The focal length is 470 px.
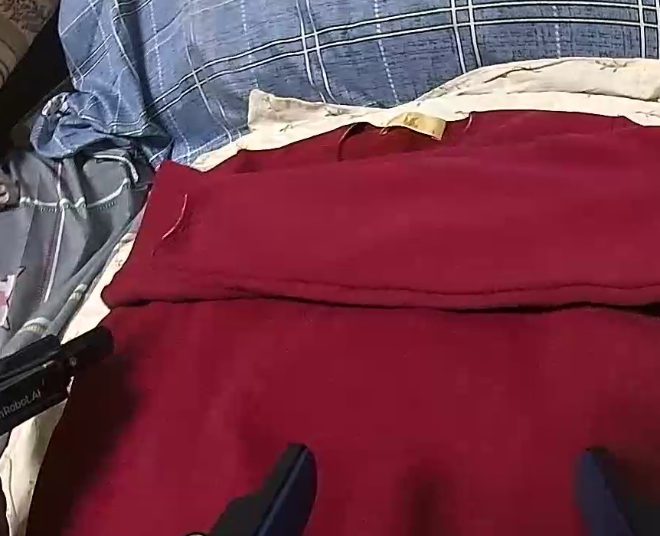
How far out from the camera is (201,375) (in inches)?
9.44

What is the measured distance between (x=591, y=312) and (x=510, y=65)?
281 millimetres

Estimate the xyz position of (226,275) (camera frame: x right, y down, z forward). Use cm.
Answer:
(-5.9, 0.3, 26.6)

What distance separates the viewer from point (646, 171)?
0.622 ft

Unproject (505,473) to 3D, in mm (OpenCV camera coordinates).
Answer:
(55, 67, 135)

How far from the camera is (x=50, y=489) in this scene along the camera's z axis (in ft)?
0.775

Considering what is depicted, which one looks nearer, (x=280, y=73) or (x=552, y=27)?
(x=552, y=27)

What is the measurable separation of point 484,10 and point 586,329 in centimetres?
31.3

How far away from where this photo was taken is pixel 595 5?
296 millimetres

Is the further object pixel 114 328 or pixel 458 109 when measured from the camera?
pixel 458 109

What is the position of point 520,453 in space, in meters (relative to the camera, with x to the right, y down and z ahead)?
(0.061, 0.061, 0.137)

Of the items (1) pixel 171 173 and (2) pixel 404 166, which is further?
(1) pixel 171 173

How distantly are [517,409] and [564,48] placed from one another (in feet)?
1.051

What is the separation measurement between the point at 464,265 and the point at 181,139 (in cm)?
48.9

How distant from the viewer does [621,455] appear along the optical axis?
11.7cm

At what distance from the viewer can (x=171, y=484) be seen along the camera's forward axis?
20.1cm

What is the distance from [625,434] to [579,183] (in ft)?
0.420

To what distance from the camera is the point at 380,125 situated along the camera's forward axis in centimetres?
38.2

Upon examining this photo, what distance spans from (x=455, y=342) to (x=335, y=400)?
55mm

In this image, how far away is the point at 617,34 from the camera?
297 mm

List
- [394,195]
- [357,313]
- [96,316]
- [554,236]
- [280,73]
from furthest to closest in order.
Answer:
[280,73]
[96,316]
[394,195]
[357,313]
[554,236]

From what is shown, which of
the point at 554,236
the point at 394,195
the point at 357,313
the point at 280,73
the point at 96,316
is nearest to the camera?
the point at 554,236

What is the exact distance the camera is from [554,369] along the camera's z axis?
15.1cm
